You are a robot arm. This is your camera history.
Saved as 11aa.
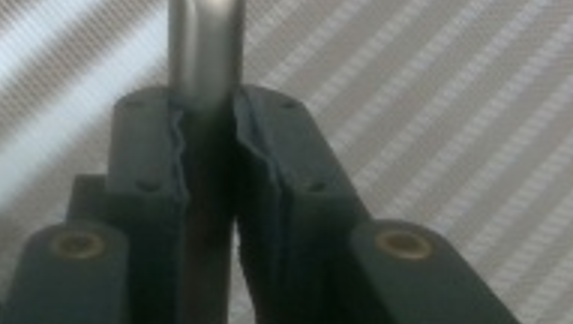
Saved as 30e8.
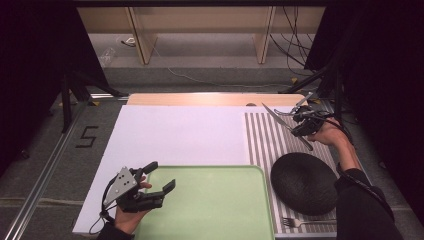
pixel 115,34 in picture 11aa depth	0.164m
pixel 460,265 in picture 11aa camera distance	0.071m
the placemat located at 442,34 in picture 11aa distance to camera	0.201m
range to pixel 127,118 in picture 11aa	0.085m
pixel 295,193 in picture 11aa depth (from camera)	0.074m
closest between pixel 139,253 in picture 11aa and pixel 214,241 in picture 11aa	pixel 139,253 in picture 11aa
